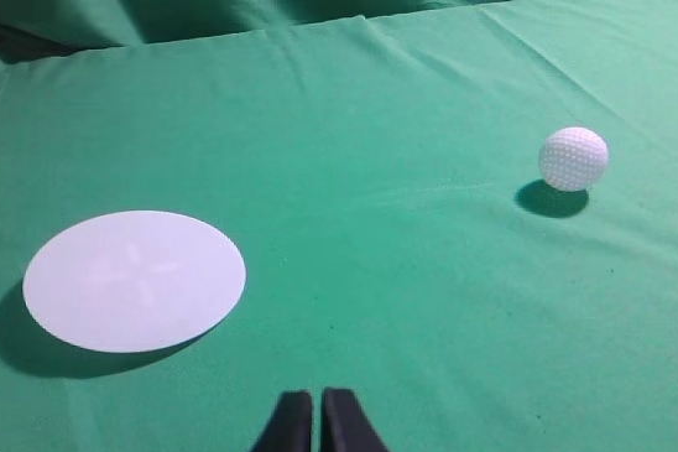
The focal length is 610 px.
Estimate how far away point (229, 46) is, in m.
0.635
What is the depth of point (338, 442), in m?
0.094
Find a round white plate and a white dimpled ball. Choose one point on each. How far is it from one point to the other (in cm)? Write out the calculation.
Round white plate: at (133, 281), depth: about 34.1 cm
White dimpled ball: at (573, 157), depth: about 37.2 cm
Gap across the image: about 26.9 cm
Depth gap = 37.2 - 34.1 = 3.1 cm
Straight-line distance = sqrt(gap across the image^2 + depth gap^2) = sqrt(26.9^2 + 3.1^2) = 27.1 cm
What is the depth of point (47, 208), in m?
0.411
